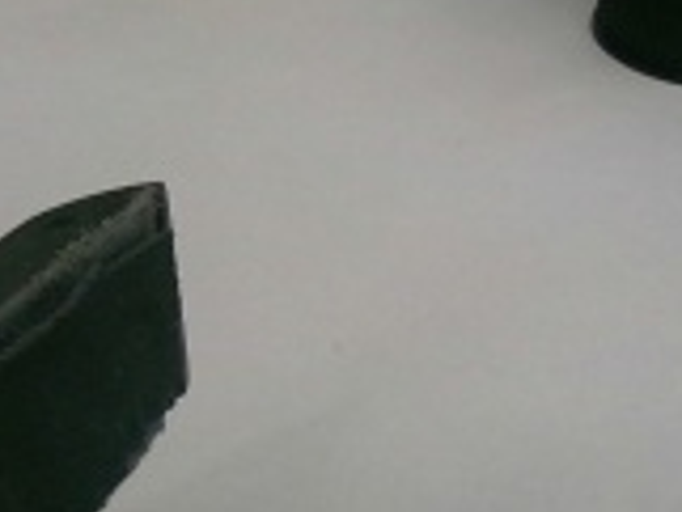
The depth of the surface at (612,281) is 22.7 centimeters.
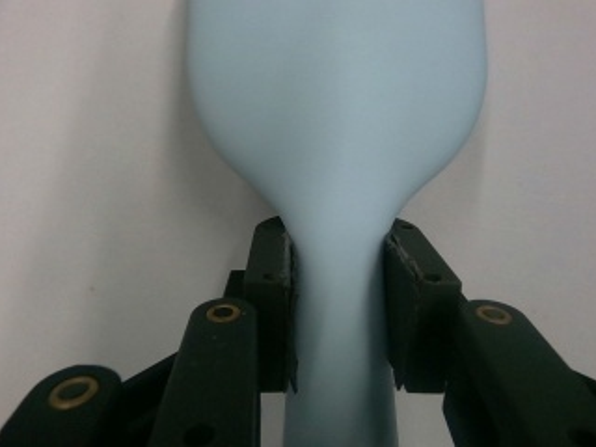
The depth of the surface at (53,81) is 13.4 centimeters.
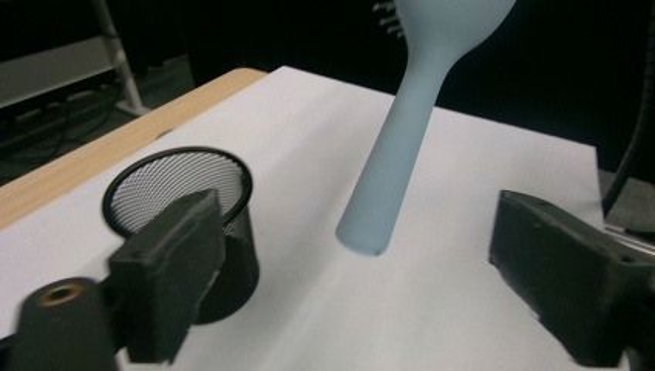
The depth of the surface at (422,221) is 33.7 centimeters.
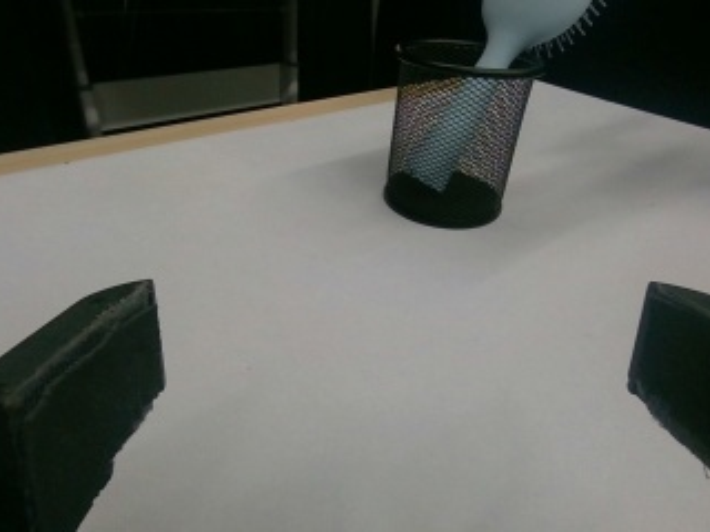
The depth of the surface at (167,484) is 15.9 centimeters.
